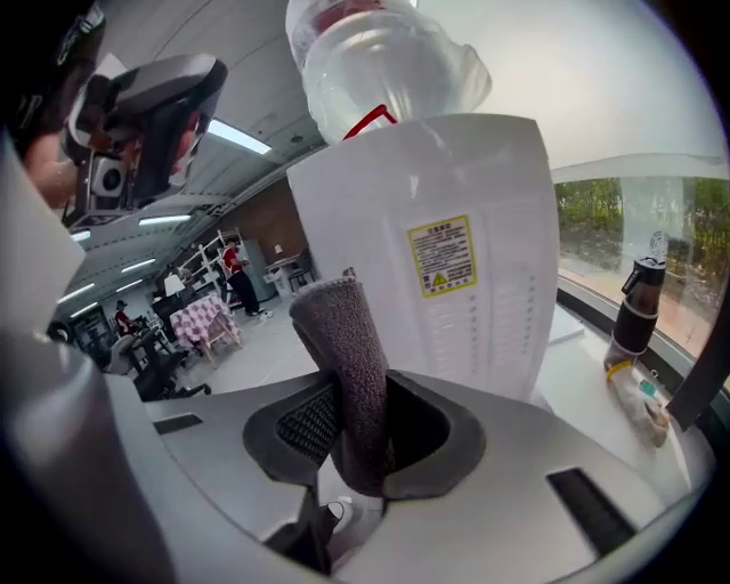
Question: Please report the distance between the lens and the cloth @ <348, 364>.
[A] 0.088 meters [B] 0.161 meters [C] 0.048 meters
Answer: A

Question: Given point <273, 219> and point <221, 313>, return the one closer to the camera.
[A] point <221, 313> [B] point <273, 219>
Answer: A

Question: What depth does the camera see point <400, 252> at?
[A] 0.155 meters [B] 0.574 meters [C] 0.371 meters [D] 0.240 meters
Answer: A

